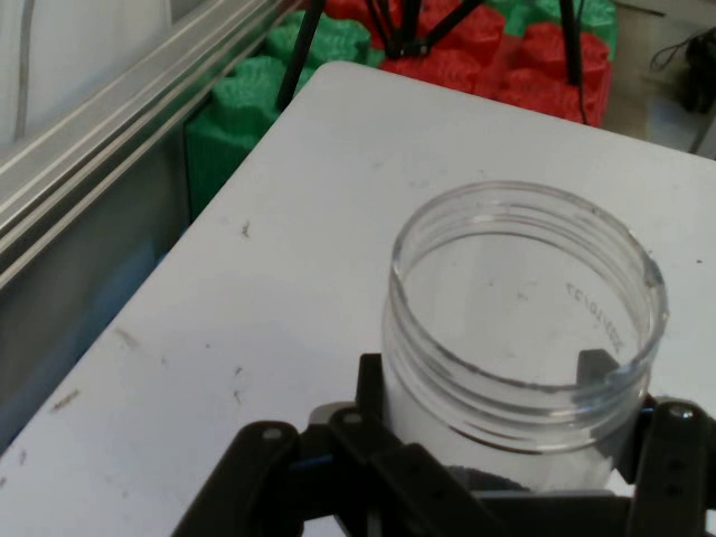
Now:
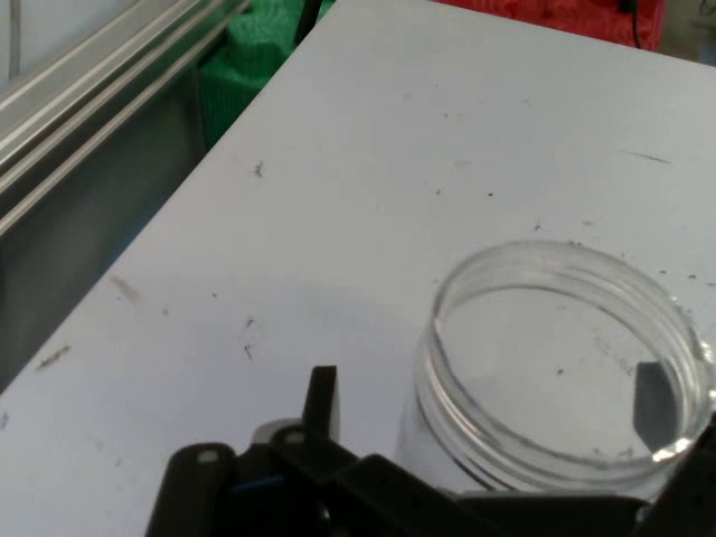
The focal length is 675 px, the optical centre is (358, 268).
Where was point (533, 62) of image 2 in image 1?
[489, 134]
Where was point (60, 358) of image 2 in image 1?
[71, 402]
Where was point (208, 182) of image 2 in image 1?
[200, 241]
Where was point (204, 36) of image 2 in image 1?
[192, 97]
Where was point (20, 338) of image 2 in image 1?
[7, 374]
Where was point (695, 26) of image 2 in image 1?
[645, 82]
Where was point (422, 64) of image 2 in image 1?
[391, 134]
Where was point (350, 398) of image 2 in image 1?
hidden
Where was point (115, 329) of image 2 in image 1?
[119, 376]
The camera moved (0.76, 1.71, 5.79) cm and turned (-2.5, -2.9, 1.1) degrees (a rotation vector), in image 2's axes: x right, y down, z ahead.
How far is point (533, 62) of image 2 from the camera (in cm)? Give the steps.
Match in image 1: (489, 134)
Lens distortion: small
With the camera's turn undone = (489, 134) rotated by (2.5, 2.9, -1.1) degrees = (523, 99)
Disparity in y = 99 - 62 = 37 px
Pixels from centre = 99 - 268 = -169 px
Depth = (focal length × move down - pixels from centre × move ahead) / disparity = (675 × 1.71 - (-169) × 5.79) / 37 = (1154.25 - (-978.51)) / 37 = 2132.76 / 37 = 57.6 cm
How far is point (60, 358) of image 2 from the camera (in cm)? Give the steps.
Match in image 1: (71, 402)
Lens distortion: small
With the camera's turn undone = (71, 402) rotated by (2.5, 2.9, -1.1) degrees = (115, 374)
Disparity in x = 115 - 60 = 55 px
Pixels from centre = 115 - 358 = -243 px
Depth = (focal length × move right - pixels from centre × move ahead) / disparity = (675 × 0.76 - (-243) × 5.79) / 55 = (513 - (-1406.97)) / 55 = 1919.97 / 55 = 34.9 cm
